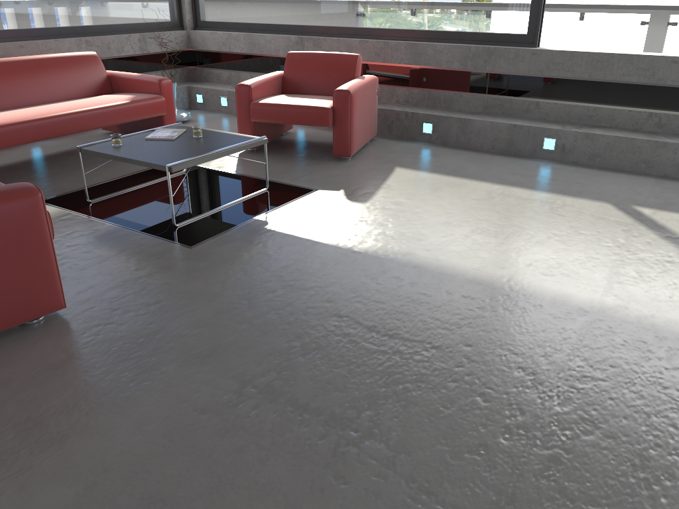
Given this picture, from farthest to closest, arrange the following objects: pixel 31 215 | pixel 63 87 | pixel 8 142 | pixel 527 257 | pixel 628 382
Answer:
pixel 63 87, pixel 8 142, pixel 527 257, pixel 31 215, pixel 628 382

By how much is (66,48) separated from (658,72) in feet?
20.1

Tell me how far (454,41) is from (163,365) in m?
5.03

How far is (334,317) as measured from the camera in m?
2.91

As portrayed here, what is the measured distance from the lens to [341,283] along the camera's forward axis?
10.7 ft

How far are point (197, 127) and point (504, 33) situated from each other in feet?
11.0

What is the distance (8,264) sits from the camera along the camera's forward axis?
8.61 ft

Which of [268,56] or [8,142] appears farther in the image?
[268,56]

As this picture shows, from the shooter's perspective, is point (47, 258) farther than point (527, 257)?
No

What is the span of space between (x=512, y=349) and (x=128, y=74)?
5071 millimetres

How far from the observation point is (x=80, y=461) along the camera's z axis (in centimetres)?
202

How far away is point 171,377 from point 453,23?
5204mm

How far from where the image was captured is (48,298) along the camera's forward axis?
2.81 m

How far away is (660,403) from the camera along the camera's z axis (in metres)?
2.31

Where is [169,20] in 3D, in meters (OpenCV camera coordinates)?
(-2.29, -3.15, 7.92)

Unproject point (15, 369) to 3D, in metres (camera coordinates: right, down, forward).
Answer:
(-1.38, 0.49, 2.50)

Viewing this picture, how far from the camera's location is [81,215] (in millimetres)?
4200

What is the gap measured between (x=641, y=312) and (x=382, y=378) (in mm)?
1461

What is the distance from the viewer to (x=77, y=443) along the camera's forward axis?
2.10 m

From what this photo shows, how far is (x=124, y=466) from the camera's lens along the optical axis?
6.55ft

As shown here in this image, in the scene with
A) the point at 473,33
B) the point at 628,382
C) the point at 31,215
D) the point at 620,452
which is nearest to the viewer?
the point at 620,452

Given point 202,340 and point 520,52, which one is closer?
point 202,340

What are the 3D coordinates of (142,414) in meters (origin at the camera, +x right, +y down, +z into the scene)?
(-0.75, 0.61, 2.24)
